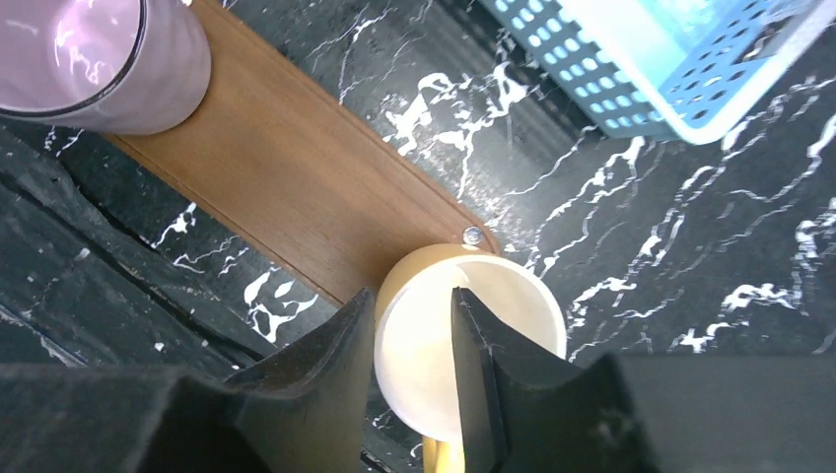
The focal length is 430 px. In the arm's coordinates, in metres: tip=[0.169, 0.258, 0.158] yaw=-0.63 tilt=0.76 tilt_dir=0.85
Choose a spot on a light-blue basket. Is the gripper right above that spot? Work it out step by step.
Light-blue basket: pixel (665, 64)
Going straight down, the gripper lands at: (407, 277)
Error right in the picture ≈ 0.191 m
Error up in the picture ≈ 0.123 m
Picture right, in the arm's axes = (cos(yaw), sin(yaw)) = (cos(-0.63), sin(-0.63)) = (0.808, -0.589)
Picture up, in the arm's axes = (-sin(yaw), cos(yaw)) = (0.589, 0.808)
Move = error right · picture right + error up · picture up = 0.191 · (0.808, -0.589) + 0.123 · (0.589, 0.808) = (0.227, -0.013) m
Target = tip + move = (0.169, 0.258) + (0.227, -0.013) = (0.396, 0.245) m
Distance to move = √(0.227² + (-0.013)²) = 0.227 m
Lined up (within 0.02 m)? 0.227 ≥ 0.02, so no
